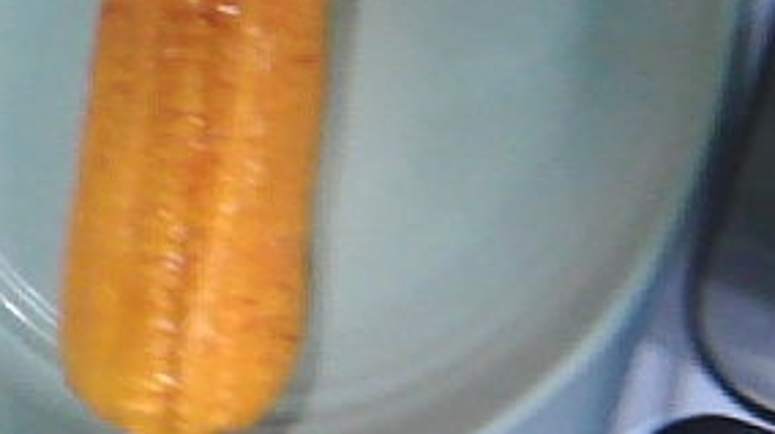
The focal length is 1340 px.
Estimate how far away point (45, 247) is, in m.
0.280
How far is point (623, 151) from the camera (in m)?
0.239
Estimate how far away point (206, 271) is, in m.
0.237
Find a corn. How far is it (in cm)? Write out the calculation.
Pixel: (181, 326)
Endpoints: (93, 68), (324, 91)
Size in pixels = sqrt((324 - 93)**2 + (91 - 68)**2) = 232 px
True size ~ 4.0 cm
Depth = focal length * true size / size in pixels = 1340 * 4.0 / 232 = 23.1 cm
